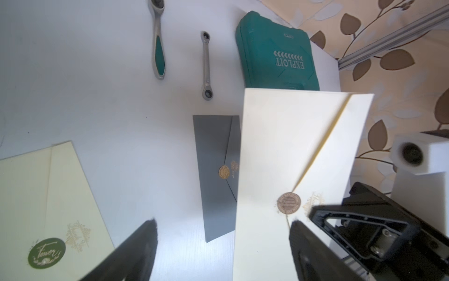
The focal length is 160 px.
- the green tool case at [272, 48] separation from fingertips (millimeters): 386
